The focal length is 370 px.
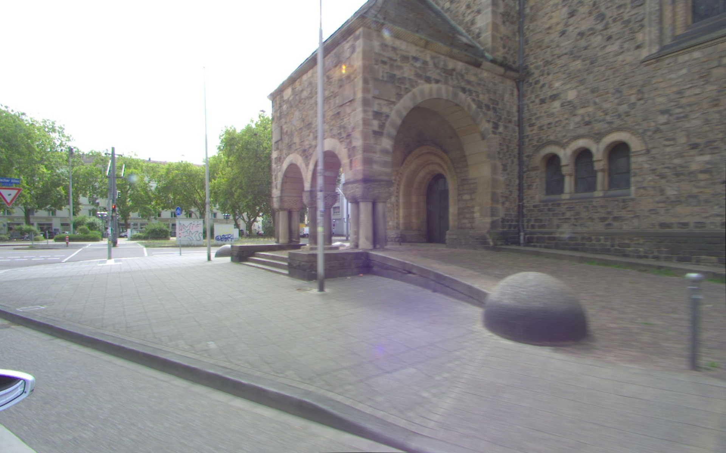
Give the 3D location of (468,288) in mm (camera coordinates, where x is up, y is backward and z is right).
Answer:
(-911, -6386, 1805)

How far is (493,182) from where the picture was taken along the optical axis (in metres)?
13.0

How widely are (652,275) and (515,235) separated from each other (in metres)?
5.26

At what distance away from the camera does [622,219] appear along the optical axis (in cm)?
1113

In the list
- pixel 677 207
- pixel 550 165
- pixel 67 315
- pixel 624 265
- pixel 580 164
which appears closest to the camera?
pixel 67 315

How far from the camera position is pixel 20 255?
2188cm

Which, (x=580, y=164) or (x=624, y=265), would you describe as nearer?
(x=624, y=265)

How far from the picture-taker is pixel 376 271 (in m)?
9.67

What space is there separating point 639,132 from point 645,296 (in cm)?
645

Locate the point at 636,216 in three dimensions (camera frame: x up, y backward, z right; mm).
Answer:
(492, -10877, 7990)

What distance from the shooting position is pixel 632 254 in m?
10.9

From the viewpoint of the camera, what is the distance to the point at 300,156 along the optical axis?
13.5m

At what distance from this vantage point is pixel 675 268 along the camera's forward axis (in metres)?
8.20

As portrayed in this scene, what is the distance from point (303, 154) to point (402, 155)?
17.2ft

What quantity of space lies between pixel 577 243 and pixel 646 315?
7.33 m

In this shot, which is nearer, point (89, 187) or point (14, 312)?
point (14, 312)

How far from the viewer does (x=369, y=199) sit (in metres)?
10.2

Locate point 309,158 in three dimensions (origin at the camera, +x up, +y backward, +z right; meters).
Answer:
(2.49, -12.83, -1.86)

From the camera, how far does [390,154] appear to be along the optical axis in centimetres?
1051

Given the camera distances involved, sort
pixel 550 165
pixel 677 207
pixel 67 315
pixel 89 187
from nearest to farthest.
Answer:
pixel 67 315 → pixel 677 207 → pixel 550 165 → pixel 89 187

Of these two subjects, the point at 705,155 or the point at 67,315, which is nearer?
the point at 67,315

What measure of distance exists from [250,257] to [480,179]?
891 centimetres

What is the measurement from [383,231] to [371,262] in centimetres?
111
